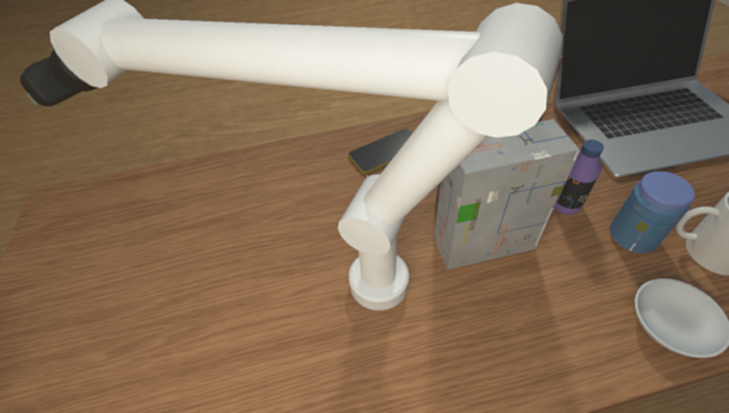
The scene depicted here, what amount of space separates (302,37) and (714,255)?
2.267 feet

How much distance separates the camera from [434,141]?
37.7 cm

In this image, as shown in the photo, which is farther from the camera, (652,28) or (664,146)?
(652,28)

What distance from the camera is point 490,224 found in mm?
616

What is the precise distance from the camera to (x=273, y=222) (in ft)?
2.530

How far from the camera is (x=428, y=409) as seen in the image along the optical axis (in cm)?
55.1

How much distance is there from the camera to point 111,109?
6.938ft

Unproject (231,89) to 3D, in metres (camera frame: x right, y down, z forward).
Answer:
(-0.691, -0.611, 2.181)

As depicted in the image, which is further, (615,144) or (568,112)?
(568,112)

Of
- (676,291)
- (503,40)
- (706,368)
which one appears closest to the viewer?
(503,40)

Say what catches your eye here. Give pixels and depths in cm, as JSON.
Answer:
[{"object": "bottle", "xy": [581, 178], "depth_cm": 68.3}, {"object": "bowl", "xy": [682, 318], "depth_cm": 61.0}, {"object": "phone", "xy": [379, 151], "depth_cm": 86.9}, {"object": "box", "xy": [503, 194], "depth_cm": 56.9}]

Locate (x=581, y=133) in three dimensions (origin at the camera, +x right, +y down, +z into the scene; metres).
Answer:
(0.450, -0.151, 0.868)

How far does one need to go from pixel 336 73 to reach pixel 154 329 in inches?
20.20

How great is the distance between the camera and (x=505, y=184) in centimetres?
55.3

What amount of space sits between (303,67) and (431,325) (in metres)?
0.424

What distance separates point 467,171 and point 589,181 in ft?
0.952

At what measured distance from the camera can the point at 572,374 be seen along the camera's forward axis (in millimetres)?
571

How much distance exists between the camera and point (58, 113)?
211.8cm
